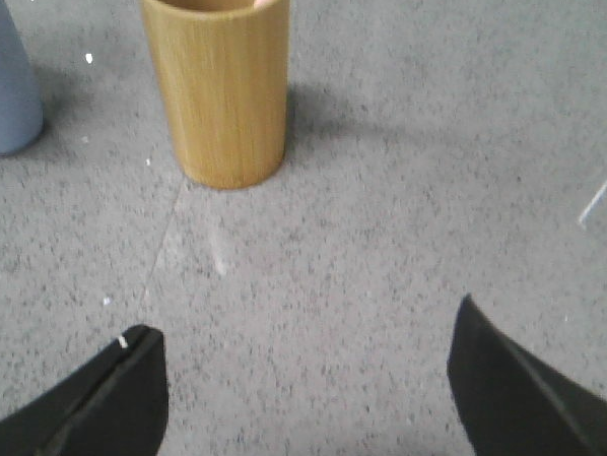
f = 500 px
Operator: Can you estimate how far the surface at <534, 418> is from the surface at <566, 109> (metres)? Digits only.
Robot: 0.39
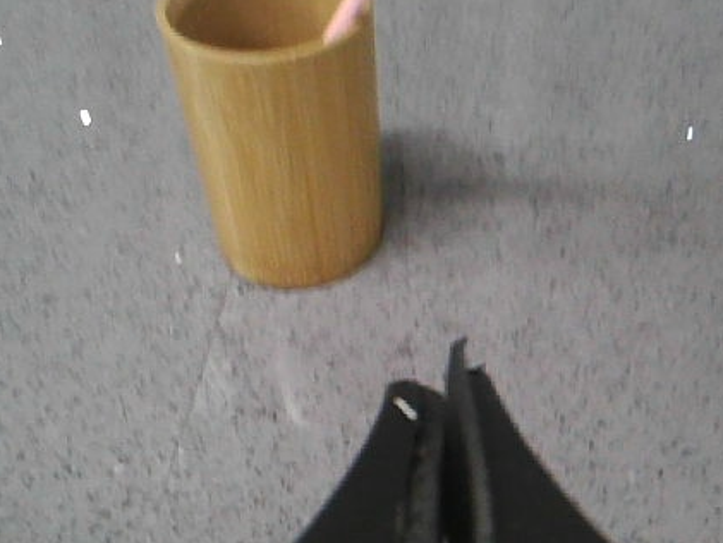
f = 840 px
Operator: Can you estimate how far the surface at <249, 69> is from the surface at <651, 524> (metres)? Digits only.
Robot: 0.22
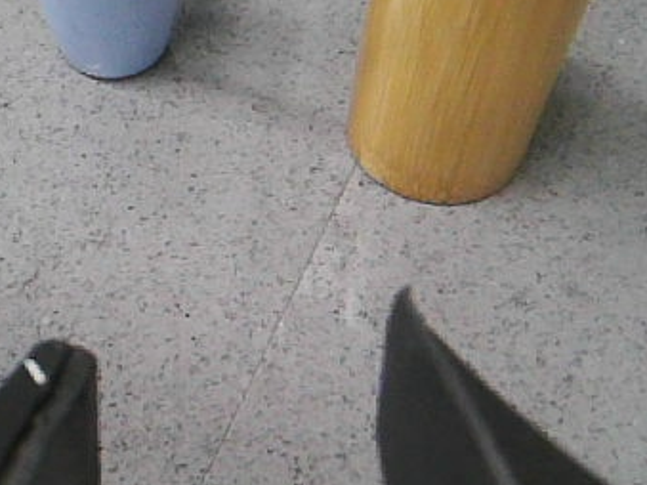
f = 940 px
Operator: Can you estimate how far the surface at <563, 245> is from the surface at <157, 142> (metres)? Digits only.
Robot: 0.18
